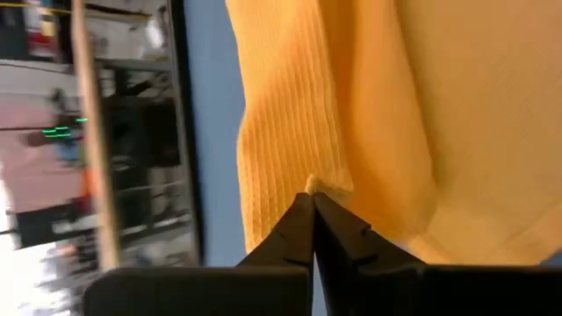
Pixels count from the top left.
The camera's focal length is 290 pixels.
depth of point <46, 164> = 97.6 inches.
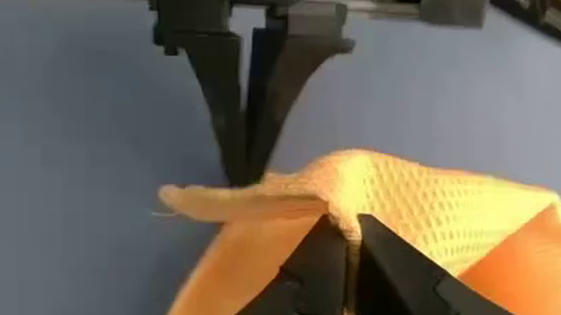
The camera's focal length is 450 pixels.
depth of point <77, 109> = 7.6 inches.
